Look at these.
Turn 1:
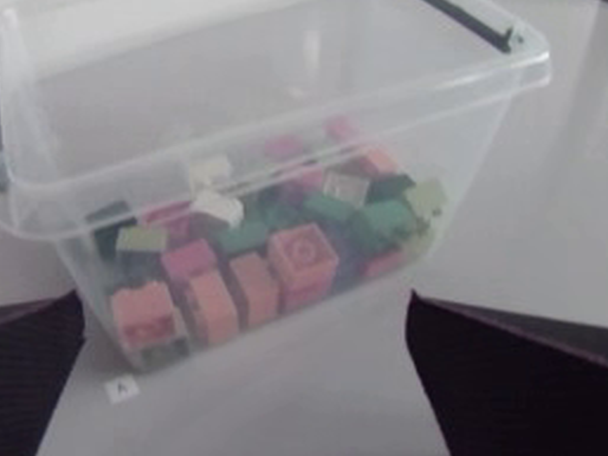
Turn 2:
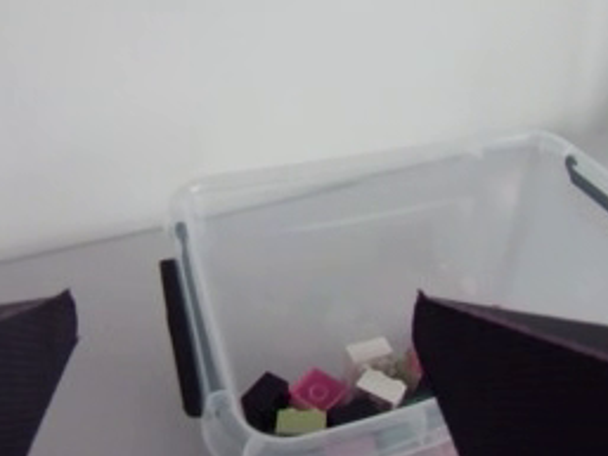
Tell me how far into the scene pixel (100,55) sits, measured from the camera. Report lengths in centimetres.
45.5 cm
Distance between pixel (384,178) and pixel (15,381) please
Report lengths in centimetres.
28.9 cm
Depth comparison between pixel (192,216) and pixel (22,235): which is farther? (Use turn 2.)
Pixel (22,235)
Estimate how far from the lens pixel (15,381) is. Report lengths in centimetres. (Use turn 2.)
7.5 cm
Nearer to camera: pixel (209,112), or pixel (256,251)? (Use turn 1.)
Pixel (256,251)
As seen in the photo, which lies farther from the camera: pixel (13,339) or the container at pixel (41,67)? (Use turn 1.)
The container at pixel (41,67)
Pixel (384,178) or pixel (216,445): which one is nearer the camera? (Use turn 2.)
Pixel (216,445)
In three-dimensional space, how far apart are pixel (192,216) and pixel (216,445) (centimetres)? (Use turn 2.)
14.4 cm
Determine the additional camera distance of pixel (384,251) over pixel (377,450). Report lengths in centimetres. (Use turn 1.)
5.4 cm
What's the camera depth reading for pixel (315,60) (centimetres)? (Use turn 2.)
55.6 cm
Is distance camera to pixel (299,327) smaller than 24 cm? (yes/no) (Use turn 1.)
No
